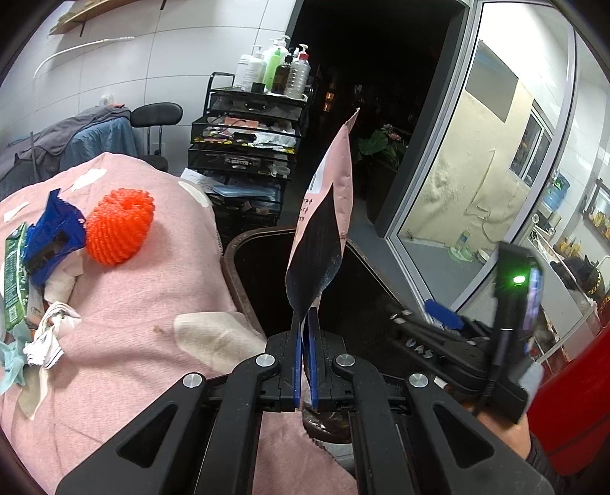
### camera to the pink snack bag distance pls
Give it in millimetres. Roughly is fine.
96

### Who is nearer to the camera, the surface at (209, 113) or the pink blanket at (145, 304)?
pink blanket at (145, 304)

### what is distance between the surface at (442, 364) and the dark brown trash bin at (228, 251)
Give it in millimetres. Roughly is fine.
262

